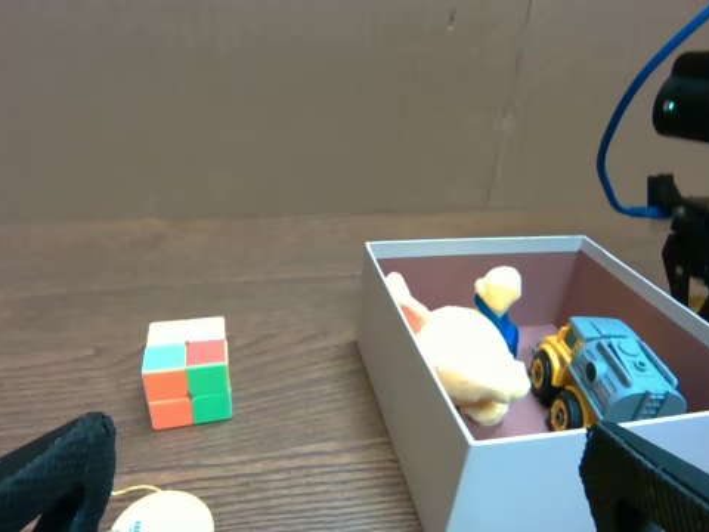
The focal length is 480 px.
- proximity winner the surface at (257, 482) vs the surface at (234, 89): the surface at (257, 482)
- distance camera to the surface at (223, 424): 31.3 centimeters
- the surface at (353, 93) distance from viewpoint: 56.5 centimeters
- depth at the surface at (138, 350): 37.0 centimeters
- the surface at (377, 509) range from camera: 26.9 centimeters
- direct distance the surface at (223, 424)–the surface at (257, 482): 5.1 centimeters
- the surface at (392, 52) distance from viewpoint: 55.2 centimeters
